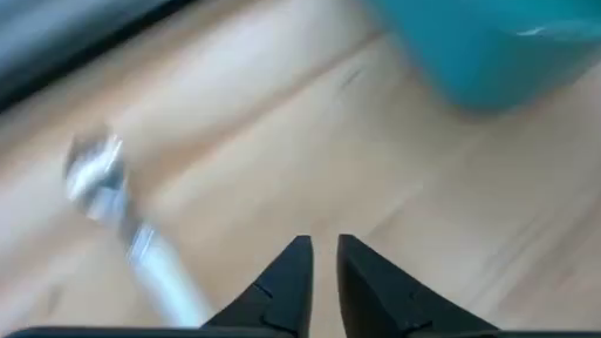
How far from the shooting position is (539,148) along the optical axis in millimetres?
216

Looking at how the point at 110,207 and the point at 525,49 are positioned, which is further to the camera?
the point at 110,207

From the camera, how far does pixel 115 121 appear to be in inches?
8.86

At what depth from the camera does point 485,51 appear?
16.0 centimetres

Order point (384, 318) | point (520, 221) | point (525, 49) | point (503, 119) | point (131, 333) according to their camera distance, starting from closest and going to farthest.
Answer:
point (131, 333) < point (384, 318) < point (525, 49) < point (520, 221) < point (503, 119)

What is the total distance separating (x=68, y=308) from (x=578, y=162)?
280 mm

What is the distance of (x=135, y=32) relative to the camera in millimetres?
250

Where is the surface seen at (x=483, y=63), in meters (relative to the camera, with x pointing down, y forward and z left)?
(-0.045, 0.167, -0.079)

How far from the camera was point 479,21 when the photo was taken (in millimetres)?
151

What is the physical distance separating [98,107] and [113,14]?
64 mm

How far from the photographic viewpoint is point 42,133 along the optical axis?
0.728ft

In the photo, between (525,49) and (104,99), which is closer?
(525,49)

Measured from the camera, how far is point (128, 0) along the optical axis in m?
0.250

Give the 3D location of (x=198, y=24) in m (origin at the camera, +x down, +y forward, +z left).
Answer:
(-0.096, 0.256, 0.068)

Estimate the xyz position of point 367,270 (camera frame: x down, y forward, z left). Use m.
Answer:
(0.022, 0.081, -0.014)

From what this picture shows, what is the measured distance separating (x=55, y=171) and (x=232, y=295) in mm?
125

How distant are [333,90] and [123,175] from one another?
0.131 metres

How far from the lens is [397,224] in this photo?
0.198 metres

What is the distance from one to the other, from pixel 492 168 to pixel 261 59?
0.498 ft

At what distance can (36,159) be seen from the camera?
215mm

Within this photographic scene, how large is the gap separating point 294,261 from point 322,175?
0.417 ft

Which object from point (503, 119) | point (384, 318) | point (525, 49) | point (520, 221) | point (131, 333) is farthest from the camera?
point (503, 119)

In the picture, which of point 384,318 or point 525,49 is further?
point 525,49
